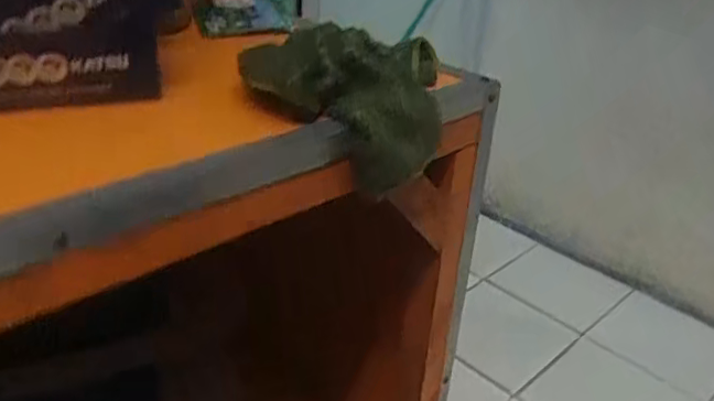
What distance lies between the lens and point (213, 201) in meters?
0.394

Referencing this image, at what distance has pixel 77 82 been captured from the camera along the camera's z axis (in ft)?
1.460

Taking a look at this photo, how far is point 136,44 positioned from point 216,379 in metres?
0.517

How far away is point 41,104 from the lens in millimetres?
466

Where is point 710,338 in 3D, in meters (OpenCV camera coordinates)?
(0.858, 0.336, 1.584)

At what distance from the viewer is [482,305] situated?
1357mm

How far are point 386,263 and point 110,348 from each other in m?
0.403

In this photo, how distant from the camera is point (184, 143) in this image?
0.587 m

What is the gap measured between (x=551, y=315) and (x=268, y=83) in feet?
3.724

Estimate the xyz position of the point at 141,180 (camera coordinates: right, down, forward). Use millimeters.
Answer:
(-120, -11, 364)

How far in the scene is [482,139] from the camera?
0.594 metres

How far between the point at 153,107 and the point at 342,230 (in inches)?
6.76

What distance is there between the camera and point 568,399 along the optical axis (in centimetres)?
146.1

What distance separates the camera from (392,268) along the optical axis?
1.769 ft

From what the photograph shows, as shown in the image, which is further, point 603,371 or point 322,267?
point 603,371

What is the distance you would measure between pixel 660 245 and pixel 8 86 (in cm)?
149.4

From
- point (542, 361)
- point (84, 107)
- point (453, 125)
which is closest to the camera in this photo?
point (84, 107)

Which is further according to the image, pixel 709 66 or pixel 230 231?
pixel 709 66

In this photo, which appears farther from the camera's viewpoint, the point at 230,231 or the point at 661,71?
the point at 661,71

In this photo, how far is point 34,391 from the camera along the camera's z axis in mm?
747

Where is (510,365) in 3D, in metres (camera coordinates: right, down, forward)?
(0.331, 0.354, 1.403)

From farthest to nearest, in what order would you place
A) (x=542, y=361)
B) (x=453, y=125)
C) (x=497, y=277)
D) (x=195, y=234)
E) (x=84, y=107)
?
(x=497, y=277) → (x=542, y=361) → (x=453, y=125) → (x=84, y=107) → (x=195, y=234)

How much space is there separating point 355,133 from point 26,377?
0.523 metres
